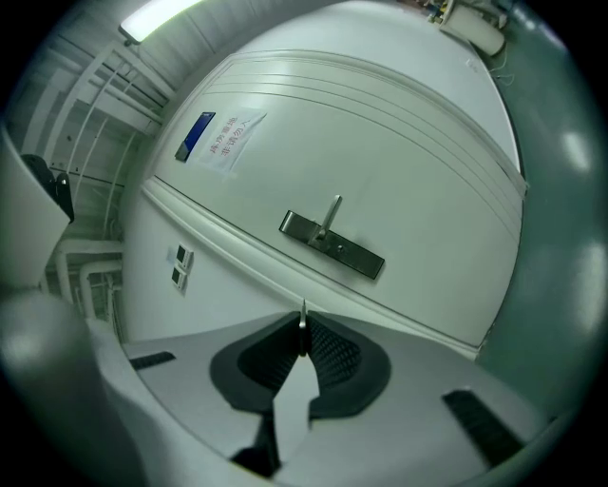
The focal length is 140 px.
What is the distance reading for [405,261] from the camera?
394 millimetres

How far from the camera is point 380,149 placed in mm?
400

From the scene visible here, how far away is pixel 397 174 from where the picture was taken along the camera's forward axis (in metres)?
0.394

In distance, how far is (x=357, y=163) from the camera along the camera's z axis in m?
0.411

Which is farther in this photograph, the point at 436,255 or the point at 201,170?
the point at 201,170

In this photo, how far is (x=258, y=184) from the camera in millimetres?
453

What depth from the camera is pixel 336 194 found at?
42.1cm

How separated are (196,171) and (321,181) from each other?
53.1 centimetres

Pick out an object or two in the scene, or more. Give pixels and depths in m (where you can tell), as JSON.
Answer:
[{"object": "plate", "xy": [333, 244], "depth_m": 0.412}, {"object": "key", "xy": [302, 321]}, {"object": "blue-and-white sign", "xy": [216, 141], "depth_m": 0.479}]

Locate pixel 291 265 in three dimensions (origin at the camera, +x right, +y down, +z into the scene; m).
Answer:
(-0.042, 0.075, 0.440)

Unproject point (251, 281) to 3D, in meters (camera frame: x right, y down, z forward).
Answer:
(-0.180, 0.133, 0.459)

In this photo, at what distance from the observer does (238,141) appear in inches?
18.28

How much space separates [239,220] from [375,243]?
445mm

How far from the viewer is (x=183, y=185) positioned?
0.503 m

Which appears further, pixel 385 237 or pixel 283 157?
pixel 283 157

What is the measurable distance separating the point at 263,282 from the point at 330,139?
0.518 metres

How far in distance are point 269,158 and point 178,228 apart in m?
0.492
